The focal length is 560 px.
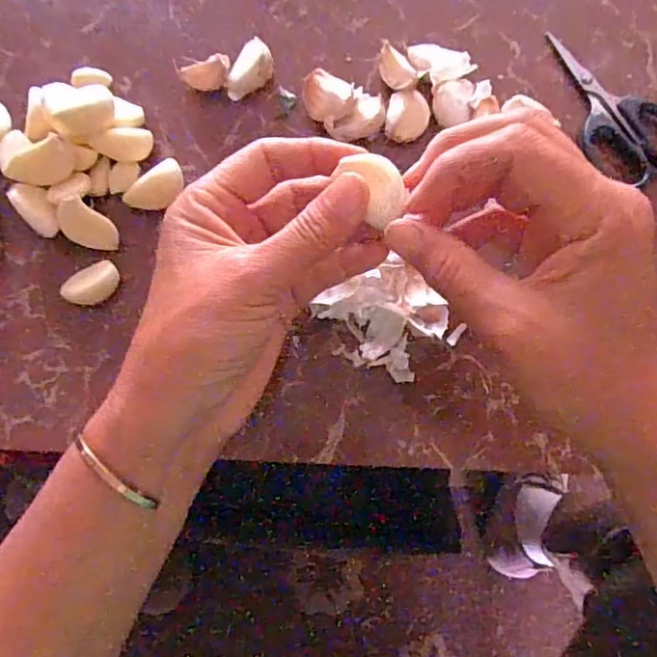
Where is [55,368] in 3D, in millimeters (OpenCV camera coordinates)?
(-141, 21, 291)

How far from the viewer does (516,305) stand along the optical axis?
0.668ft

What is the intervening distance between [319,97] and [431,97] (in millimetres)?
68

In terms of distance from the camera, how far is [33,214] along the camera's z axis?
0.934 feet

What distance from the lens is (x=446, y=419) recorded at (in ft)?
0.96

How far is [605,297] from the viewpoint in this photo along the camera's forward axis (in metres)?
0.20

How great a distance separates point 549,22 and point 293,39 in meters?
0.16

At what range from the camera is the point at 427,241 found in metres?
0.22

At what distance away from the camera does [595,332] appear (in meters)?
0.20

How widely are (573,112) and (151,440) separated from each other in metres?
0.30

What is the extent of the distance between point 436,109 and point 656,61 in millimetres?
152

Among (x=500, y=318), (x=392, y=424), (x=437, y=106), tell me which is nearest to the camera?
(x=500, y=318)

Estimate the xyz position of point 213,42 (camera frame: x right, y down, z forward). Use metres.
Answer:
(-0.067, -0.168, 0.333)

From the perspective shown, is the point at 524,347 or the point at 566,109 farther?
the point at 566,109

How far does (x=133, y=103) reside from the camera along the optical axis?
0.32 metres

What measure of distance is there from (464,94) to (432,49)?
0.03 meters

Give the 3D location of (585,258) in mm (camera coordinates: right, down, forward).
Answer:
(91, -25, 199)

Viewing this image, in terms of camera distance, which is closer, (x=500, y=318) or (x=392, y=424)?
(x=500, y=318)

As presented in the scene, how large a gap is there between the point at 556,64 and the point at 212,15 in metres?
0.21

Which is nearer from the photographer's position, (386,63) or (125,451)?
(125,451)

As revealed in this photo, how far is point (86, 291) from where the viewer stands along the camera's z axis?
0.952ft

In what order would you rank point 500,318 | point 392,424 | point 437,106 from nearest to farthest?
point 500,318 → point 392,424 → point 437,106

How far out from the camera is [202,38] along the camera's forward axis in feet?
1.10
